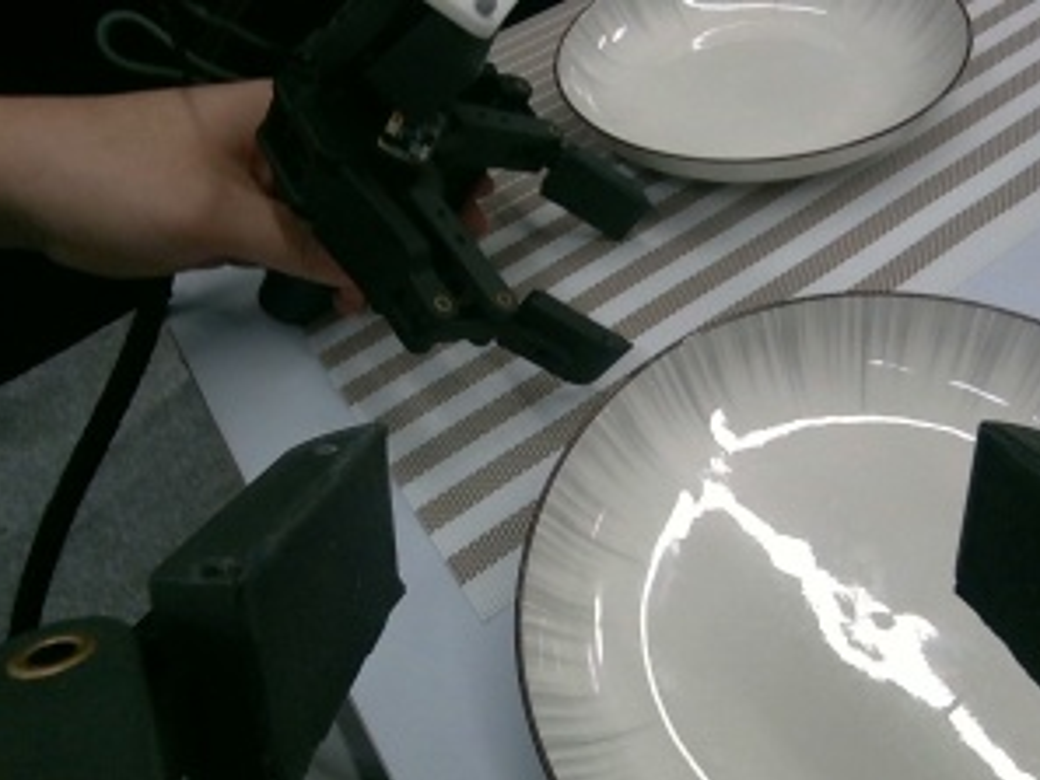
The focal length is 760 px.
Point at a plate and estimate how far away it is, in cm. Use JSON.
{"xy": [733, 92], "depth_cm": 36.2}
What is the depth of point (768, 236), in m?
0.30
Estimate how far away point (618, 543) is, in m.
0.21
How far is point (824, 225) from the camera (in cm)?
30.4
